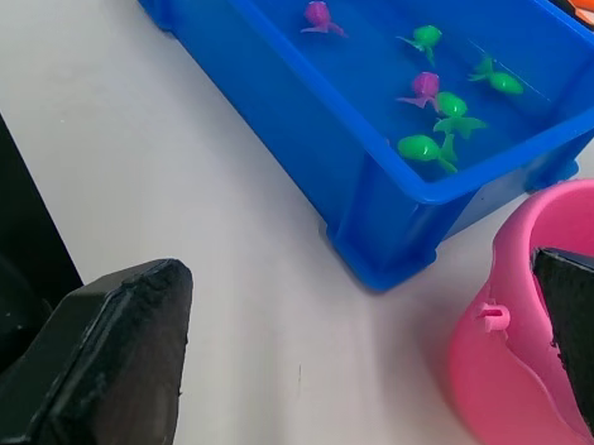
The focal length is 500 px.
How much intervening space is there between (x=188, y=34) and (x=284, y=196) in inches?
5.18

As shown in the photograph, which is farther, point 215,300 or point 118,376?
point 215,300

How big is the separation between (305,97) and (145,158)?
111 mm

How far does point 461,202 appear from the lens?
0.230 m

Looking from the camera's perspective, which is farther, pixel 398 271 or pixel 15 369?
pixel 398 271

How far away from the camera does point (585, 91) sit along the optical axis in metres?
0.308

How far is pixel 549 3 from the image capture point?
31.6 centimetres

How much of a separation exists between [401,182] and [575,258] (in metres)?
0.115

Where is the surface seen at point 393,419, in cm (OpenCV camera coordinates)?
(4.5, 9.1, 22.8)

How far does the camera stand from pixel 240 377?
23.2 cm

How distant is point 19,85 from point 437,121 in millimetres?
269

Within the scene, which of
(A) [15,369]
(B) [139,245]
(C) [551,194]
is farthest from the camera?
(B) [139,245]

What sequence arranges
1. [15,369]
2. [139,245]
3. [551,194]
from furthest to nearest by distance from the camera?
1. [139,245]
2. [551,194]
3. [15,369]

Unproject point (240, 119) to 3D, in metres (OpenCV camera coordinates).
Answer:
(-0.036, -0.066, 0.321)

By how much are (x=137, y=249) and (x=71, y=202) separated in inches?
1.89

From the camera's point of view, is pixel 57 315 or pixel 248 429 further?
pixel 248 429

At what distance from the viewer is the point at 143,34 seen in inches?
14.10

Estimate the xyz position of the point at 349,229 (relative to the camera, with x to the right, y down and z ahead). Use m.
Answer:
(0.027, 0.004, 0.258)

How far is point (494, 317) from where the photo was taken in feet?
0.593

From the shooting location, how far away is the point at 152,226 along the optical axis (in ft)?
0.891

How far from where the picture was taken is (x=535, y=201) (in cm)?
19.1

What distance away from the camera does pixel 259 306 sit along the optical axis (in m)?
0.253

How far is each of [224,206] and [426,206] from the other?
12.1 cm
